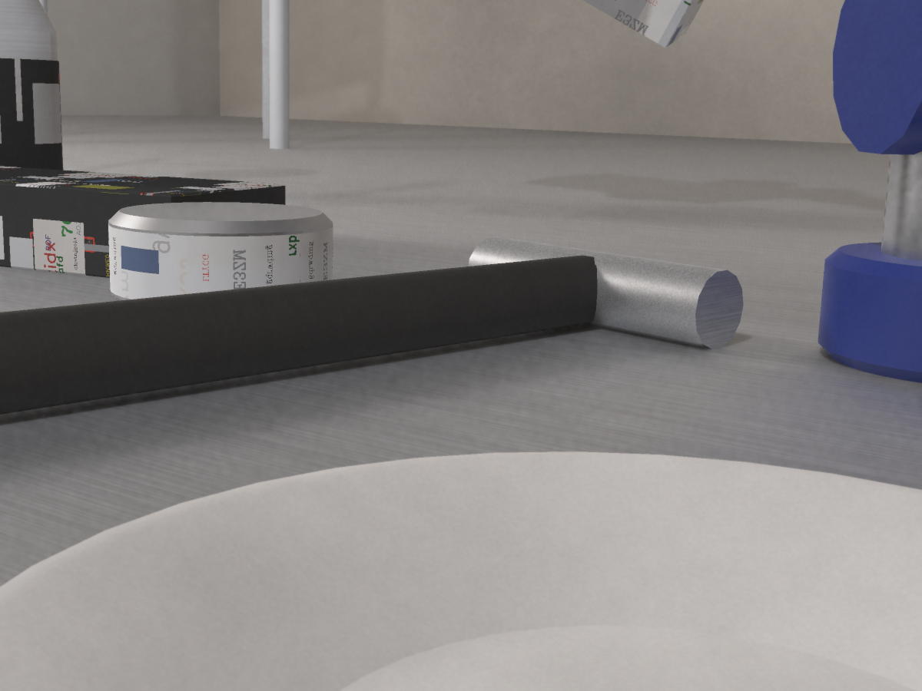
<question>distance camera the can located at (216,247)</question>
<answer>0.434 m</answer>
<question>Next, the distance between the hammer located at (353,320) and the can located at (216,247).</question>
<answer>0.096 m</answer>
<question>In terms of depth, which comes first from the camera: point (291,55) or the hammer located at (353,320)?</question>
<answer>the hammer located at (353,320)</answer>
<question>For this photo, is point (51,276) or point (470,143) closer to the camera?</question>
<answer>point (51,276)</answer>
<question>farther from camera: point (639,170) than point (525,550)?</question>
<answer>yes</answer>
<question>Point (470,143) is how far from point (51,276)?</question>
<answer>1.664 m</answer>
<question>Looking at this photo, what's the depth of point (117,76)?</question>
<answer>3.565 m</answer>
